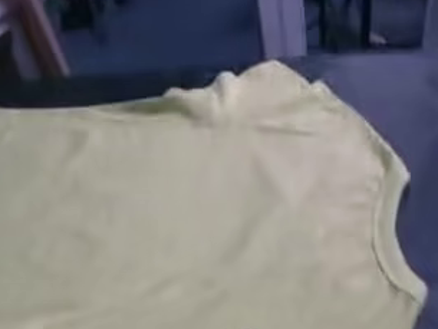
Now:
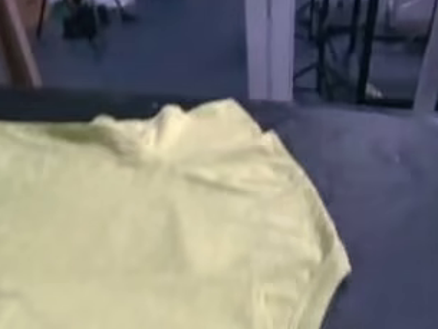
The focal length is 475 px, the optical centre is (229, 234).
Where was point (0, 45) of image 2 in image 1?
[27, 44]
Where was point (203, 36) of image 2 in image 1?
[198, 8]
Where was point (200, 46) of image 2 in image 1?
[197, 18]
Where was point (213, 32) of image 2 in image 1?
[207, 2]
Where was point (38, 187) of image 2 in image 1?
[135, 154]
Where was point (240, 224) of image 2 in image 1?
[311, 158]
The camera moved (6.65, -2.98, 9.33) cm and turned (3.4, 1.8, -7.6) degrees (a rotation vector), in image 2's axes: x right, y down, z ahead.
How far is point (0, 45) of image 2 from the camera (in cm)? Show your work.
In image 1: (27, 44)
Lens distortion: small
Without the rotation = (27, 44) rotated by (-3.4, -1.8, 7.6) degrees = (39, 48)
Disparity in x = 39 - 0 = 39 px
Pixels from centre = 39 - 229 = -190 px
Depth = (focal length · move right - pixels from centre · move ahead) / disparity = (475 · 6.65 - (-190) · 9.33) / 39 = (3158.75 - (-1772.7)) / 39 = 4931.45 / 39 = 126.4 cm
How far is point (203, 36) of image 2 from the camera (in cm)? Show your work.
In image 1: (198, 8)
Lens distortion: small
Without the rotation = (198, 8) rotated by (-3.4, -1.8, 7.6) degrees = (212, 38)
Disparity in x = 212 - 203 = 9 px, too small to triangulate
Depth ≈ 348.5 cm
